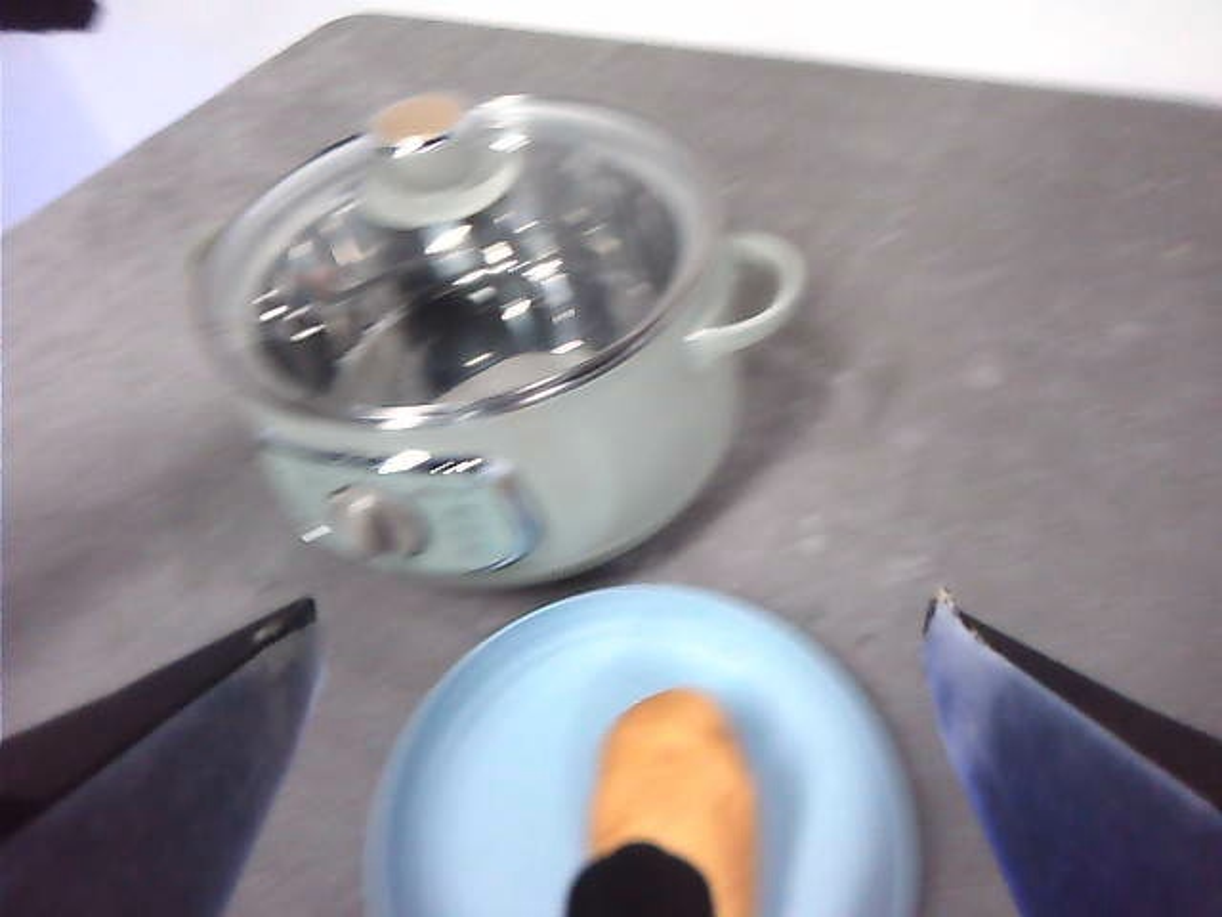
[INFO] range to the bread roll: 29.8 centimetres
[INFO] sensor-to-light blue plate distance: 35.4 centimetres
